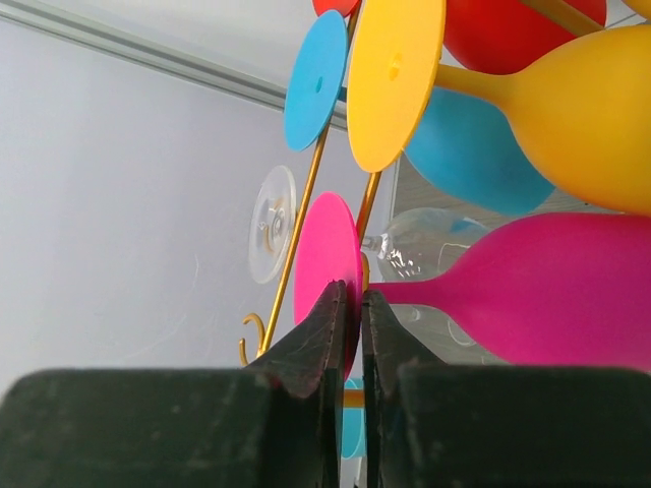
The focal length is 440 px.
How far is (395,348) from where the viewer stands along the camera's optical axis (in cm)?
8.9

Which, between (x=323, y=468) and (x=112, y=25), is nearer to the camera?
(x=323, y=468)

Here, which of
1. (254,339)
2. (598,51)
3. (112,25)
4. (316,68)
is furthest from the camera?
(254,339)

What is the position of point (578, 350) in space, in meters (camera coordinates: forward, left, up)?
(0.162, -0.098, -0.041)

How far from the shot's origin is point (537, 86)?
0.507 feet

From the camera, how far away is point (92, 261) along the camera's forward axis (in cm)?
64.2

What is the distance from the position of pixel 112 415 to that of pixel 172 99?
734 millimetres

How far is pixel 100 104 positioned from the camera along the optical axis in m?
0.652

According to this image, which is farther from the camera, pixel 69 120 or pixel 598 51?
pixel 69 120

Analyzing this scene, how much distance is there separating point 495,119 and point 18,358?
649 millimetres

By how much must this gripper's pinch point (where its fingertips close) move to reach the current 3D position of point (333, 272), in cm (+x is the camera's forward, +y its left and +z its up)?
(0.3, 0.7, 0.7)

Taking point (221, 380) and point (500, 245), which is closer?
point (221, 380)

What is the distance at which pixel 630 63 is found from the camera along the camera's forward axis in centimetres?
14.4

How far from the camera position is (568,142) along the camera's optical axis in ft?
0.506

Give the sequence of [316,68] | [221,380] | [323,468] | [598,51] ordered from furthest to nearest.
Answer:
[316,68] → [598,51] → [323,468] → [221,380]

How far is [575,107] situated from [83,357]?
0.675 metres

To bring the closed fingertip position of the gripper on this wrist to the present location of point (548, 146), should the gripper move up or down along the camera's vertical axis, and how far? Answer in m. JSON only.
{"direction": "up", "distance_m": 0.054}

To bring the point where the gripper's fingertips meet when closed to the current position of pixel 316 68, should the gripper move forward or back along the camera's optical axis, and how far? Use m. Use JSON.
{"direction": "forward", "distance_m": 0.088}

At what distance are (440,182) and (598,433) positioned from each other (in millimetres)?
254

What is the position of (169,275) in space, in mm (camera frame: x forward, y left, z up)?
(685, 233, -47)

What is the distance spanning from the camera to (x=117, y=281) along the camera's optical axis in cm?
65.5

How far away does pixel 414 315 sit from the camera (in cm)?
66.1

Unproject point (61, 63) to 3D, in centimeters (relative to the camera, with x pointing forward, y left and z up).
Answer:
(63.4, 36.1, 24.9)

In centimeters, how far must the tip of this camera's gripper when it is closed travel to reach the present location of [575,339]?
8.9

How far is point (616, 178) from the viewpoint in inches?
6.10

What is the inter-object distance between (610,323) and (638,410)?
15.9 centimetres

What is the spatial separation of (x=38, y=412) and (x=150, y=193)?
0.692 metres
